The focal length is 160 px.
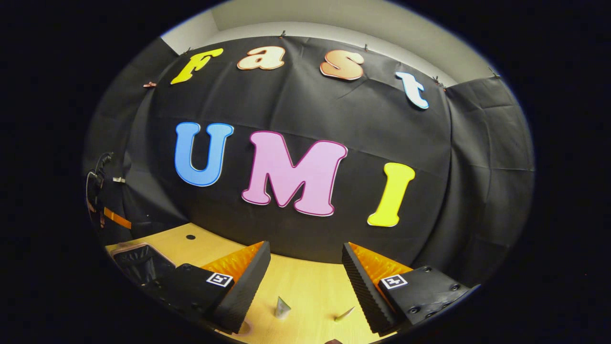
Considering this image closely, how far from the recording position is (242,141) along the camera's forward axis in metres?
0.534

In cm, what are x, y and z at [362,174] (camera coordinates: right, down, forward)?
(20.8, -0.9, 54.3)

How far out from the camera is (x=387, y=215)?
1.830 feet

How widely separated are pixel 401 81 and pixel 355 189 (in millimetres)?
673

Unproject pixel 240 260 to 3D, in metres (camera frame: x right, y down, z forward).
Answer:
(-0.052, 0.075, 0.095)

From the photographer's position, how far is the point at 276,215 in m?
0.564

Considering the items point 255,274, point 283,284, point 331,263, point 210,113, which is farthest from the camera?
point 331,263

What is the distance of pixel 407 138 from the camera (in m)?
0.536

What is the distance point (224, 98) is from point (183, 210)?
662mm

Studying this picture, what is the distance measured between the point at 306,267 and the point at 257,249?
0.626 meters

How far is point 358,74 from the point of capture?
519mm

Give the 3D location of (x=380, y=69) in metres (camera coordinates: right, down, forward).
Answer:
(0.371, -0.611, 0.517)

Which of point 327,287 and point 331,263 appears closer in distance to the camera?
point 327,287

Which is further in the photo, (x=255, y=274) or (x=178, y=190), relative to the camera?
(x=178, y=190)

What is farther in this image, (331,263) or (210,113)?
(331,263)

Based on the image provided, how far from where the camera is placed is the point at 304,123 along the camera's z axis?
0.530m

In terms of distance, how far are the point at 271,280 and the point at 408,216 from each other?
66.4 centimetres

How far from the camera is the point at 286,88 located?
52.2 centimetres

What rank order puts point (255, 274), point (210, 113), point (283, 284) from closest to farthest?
point (255, 274) → point (283, 284) → point (210, 113)

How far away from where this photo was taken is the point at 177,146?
50.4 centimetres

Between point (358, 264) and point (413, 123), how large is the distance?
2.332ft

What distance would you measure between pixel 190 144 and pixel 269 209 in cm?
47.3

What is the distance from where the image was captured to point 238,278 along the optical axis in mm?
71
